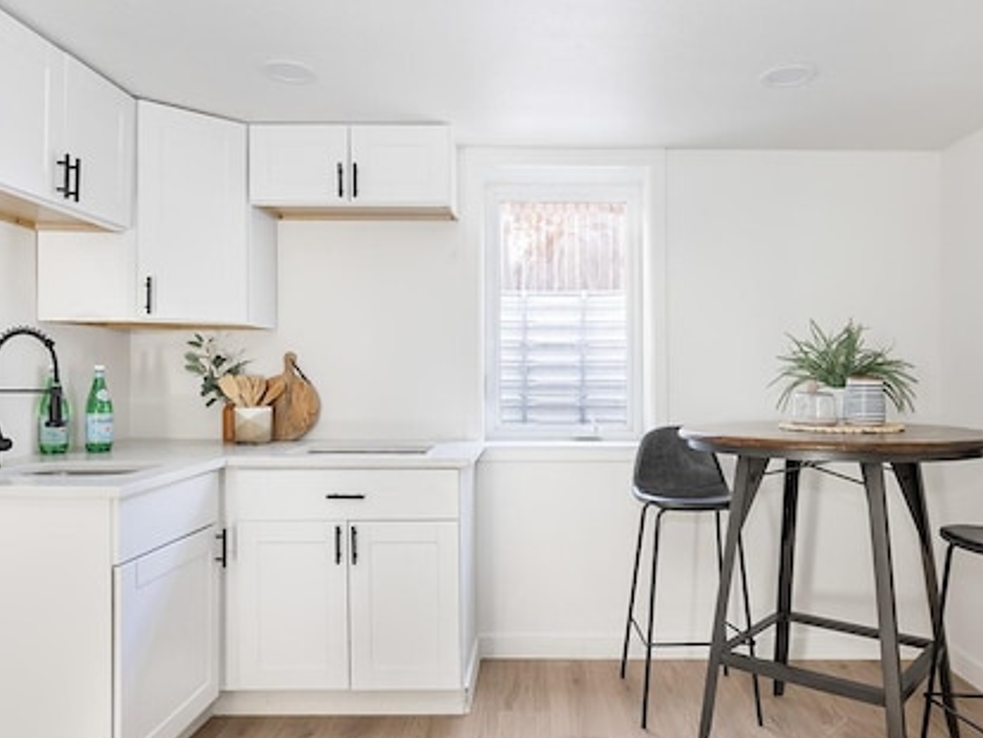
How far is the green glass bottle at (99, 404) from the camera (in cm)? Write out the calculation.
Endpoints: (99, 365), (98, 453)
Real span ≈ 32.2 cm
Span in the image = √((99 - 98)² + (453 - 365)²) = 88 px
Focal length ≈ 740 px
Depth = focal length · real span / span in the image = 740 · 32.2 / 88 = 270.8 cm
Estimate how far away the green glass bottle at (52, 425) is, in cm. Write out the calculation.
Endpoints: (51, 373), (49, 455)
Real span ≈ 28.5 cm
Span in the image = √((51 - 49)² + (455 - 373)²) = 82 px
Depth = focal length · real span / span in the image = 740 · 28.5 / 82 = 257.2 cm
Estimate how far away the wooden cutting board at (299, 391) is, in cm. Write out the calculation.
Endpoints: (294, 352), (294, 442)
Real span ≈ 38.7 cm
Span in the image = 442 - 352 = 90 px
Depth = focal length · real span / span in the image = 740 · 38.7 / 90 = 318.2 cm
